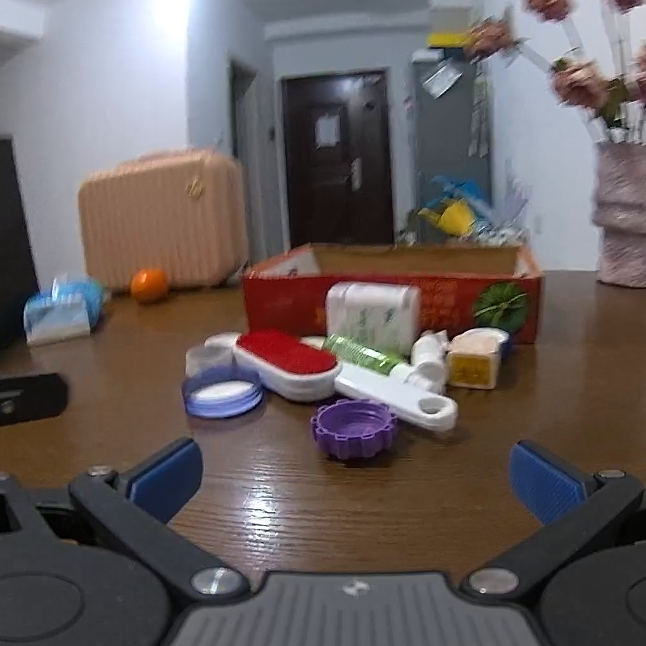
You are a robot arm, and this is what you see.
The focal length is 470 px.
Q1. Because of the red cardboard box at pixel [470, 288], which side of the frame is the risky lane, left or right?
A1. right

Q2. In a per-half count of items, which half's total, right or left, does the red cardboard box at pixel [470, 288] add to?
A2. right

